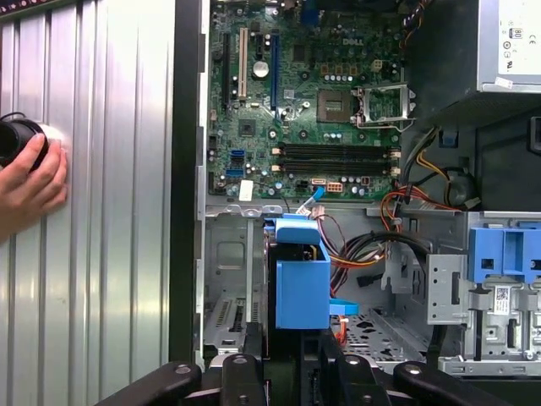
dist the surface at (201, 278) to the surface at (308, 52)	31.4 centimetres
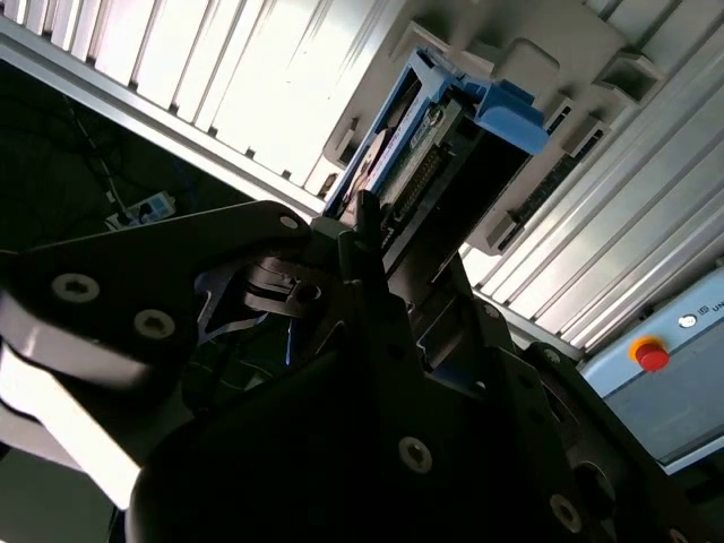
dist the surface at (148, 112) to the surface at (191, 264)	40.1 centimetres
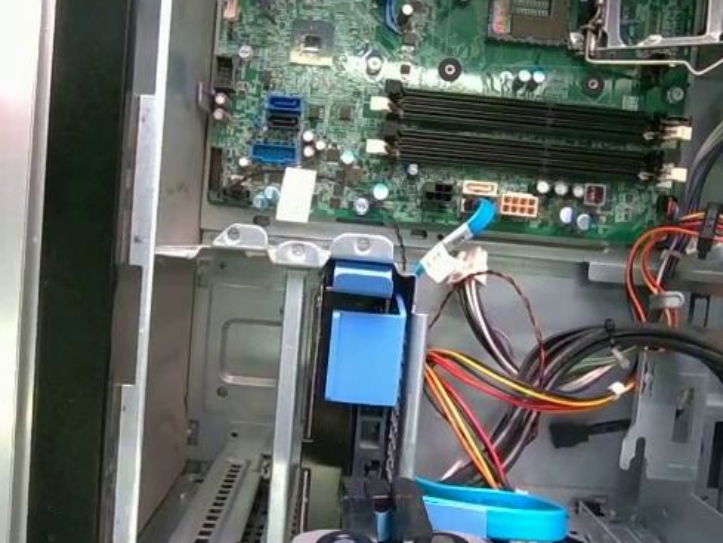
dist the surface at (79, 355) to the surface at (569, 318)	25.6 centimetres
